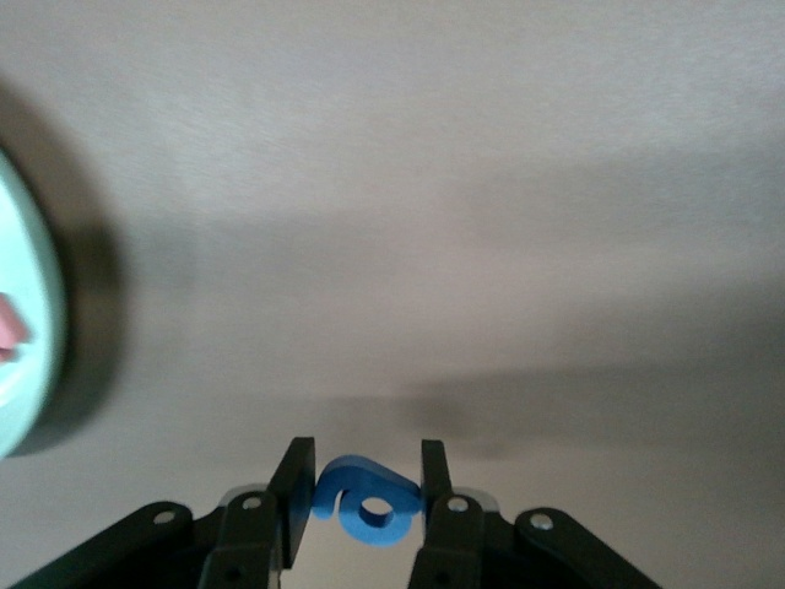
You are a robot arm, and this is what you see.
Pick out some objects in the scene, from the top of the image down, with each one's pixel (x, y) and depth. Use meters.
1. turquoise plate: [32, 292], 0.209 m
2. pink plastic piece: [14, 331], 0.211 m

